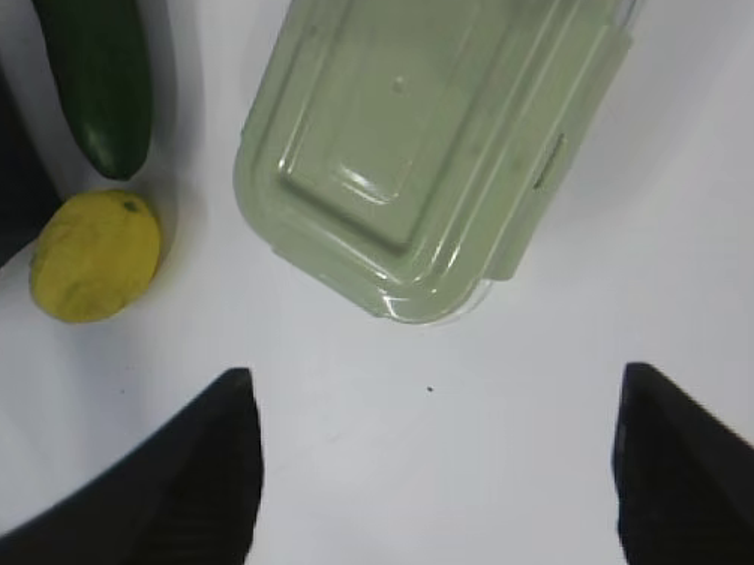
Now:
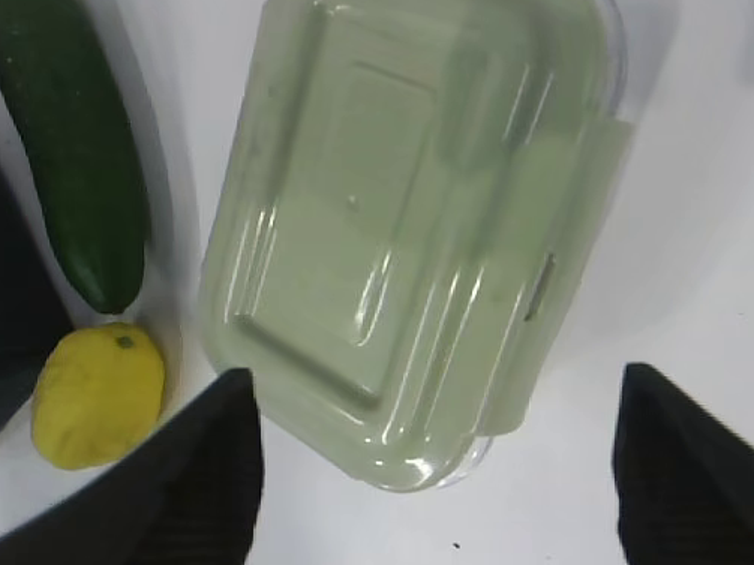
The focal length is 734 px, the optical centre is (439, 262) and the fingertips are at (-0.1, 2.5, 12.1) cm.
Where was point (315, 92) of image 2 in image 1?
out of view
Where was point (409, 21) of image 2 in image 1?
out of view
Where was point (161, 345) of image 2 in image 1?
[158, 215]
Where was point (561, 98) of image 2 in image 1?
[587, 10]
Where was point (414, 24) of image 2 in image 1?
out of view
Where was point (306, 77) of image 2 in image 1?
out of view
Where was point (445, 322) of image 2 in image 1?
[473, 183]
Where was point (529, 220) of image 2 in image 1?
[550, 105]
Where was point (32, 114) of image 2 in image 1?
out of view
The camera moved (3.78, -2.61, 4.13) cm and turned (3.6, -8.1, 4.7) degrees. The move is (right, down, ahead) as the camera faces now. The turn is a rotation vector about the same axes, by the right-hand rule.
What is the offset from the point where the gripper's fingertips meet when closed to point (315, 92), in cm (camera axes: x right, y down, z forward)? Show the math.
Match in image 1: out of view, so can't triangulate
Depth ≈ 19.1 cm
Right of the camera = (x - centre x) × depth / focal length = (315 - 439) × 19.1 / 734 = -3.2 cm
Down from the camera = (y - centre y) × depth / focal length = (92 - 262) × 19.1 / 734 = -4.4 cm
Offset = (right, down, depth) - fingertips = (-3.2, -4.4, 19.1) - (-0.1, 2.5, 12.1) = (-3.1, -6.9, 7.0) cm
Would the fingertips close on that exact spot? no
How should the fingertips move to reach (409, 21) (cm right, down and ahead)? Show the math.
Match in image 1: out of view, so can't triangulate
Depth ≈ 17.4 cm
Right of the camera = (x - centre x) × depth / focal length = (409 - 439) × 17.4 / 734 = -0.7 cm
Down from the camera = (y - centre y) × depth / focal length = (21 - 262) × 17.4 / 734 = -5.7 cm
Offset = (right, down, depth) - fingertips = (-0.7, -5.7, 17.4) - (-0.1, 2.5, 12.1) = (-0.6, -8.2, 5.3) cm
Would the fingertips close on that exact spot? no
